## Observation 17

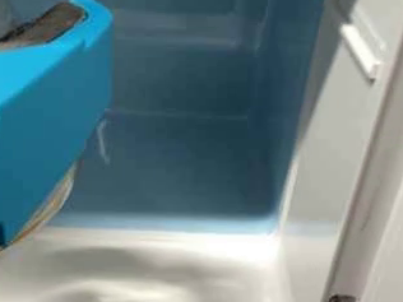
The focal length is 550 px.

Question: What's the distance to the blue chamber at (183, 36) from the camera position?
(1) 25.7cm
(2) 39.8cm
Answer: 2

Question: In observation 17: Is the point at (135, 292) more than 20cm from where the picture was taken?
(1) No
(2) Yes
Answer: 2

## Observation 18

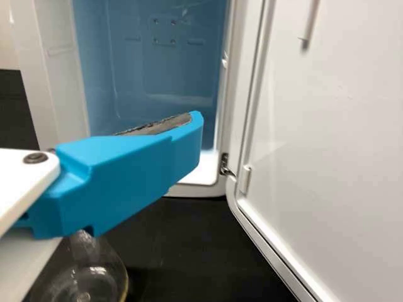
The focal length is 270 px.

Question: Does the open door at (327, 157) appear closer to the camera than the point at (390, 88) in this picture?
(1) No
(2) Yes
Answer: 1

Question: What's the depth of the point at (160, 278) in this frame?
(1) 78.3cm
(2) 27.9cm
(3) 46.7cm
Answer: 2

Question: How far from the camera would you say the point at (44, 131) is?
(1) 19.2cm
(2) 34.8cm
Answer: 2

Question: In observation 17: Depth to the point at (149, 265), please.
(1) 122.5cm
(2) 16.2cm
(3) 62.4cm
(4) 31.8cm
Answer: 4

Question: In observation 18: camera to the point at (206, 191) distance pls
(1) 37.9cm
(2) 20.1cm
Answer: 1

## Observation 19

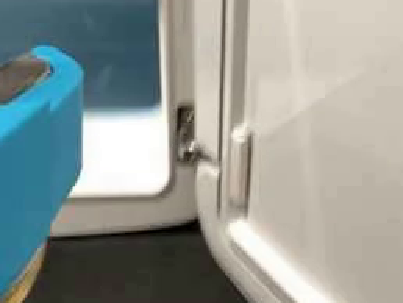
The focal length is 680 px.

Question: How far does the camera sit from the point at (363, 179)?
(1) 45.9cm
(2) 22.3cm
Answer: 2

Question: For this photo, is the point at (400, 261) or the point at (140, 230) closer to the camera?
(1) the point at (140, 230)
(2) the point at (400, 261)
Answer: 2

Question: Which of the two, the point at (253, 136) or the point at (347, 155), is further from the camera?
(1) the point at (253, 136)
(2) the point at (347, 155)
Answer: 1

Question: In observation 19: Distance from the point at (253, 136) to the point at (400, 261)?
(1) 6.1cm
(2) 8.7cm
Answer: 2

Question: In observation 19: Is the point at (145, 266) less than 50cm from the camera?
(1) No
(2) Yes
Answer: 2

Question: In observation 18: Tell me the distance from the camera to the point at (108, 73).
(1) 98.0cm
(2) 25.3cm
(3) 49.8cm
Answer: 3

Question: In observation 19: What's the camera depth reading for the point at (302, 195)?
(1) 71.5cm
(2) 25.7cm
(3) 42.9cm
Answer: 2

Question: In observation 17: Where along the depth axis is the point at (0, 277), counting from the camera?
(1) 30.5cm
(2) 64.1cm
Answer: 1

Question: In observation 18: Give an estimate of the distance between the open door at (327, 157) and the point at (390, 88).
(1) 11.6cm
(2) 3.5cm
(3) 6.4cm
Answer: 3

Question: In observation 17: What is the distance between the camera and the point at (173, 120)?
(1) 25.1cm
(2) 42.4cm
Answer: 2

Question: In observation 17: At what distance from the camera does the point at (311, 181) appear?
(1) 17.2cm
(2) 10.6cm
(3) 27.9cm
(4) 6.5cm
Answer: 3

